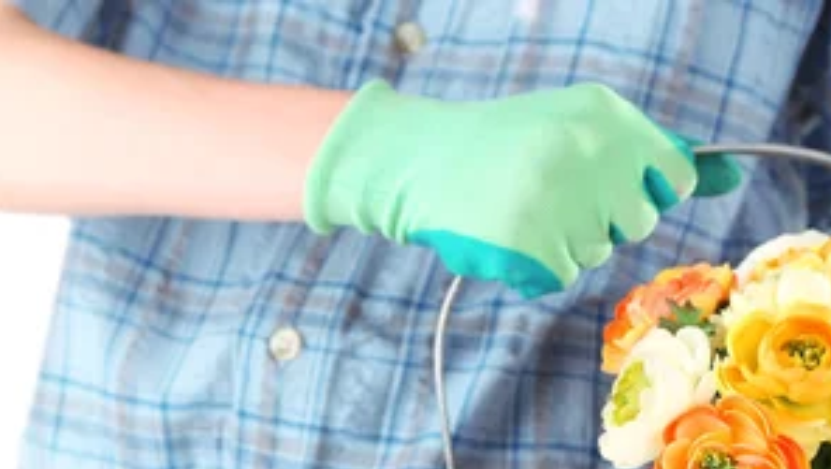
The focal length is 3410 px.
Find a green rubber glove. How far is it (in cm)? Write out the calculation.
Position in the image: (503, 181)
Endpoints: (307, 175), (739, 181)
Span in the image = √((739 - 307)² + (181 - 175)²) = 432 px
True span ≈ 18.2 cm
Depth = focal length · true span / span in the image = 3410 · 18.2 / 432 = 143.7 cm
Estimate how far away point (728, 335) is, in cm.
138.7
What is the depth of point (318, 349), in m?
1.62
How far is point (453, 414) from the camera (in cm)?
161.7
